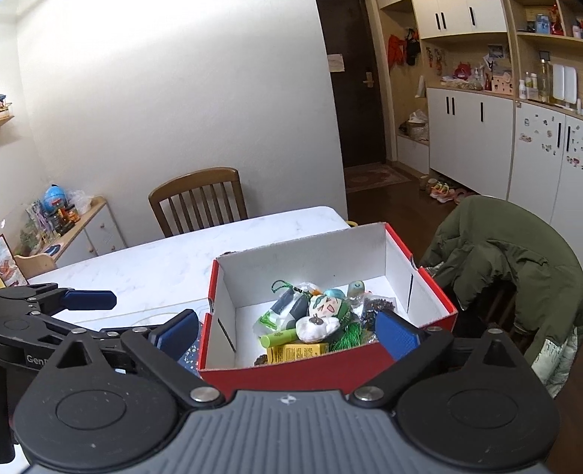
How far off is the spot at pixel 219,73 from the spot at pixel 182,224?
Options: 0.42 m | 0.77 m
-> 0.77 m
Straight-line distance, the spot at pixel 379,42 to the spot at pixel 384,360?
Options: 1.17 m | 1.93 m | 3.18 m
-> 3.18 m
distance camera the spot at pixel 384,360
Options: 0.14 m | 0.26 m
-> 0.26 m
How far away does the spot at pixel 453,346 sit from the point where this was shot?
Options: 0.08 m | 0.13 m
-> 0.08 m
camera to the spot at pixel 334,41 distance pls
Options: 2.41 m | 4.69 m | 0.64 m | 1.24 m
-> 2.41 m
Judging from the image, how far is the spot at pixel 453,346 from the spot at pixel 159,158?
Options: 1.43 m | 0.77 m | 0.41 m | 0.22 m
-> 1.43 m
Guess how far the spot at pixel 182,224 is from the lens.
Options: 1.34 m | 4.22 m | 2.38 m
-> 1.34 m
Which has the lower depth value, the spot at pixel 379,42 or the spot at pixel 159,158?
Options: the spot at pixel 379,42 | the spot at pixel 159,158
-> the spot at pixel 159,158
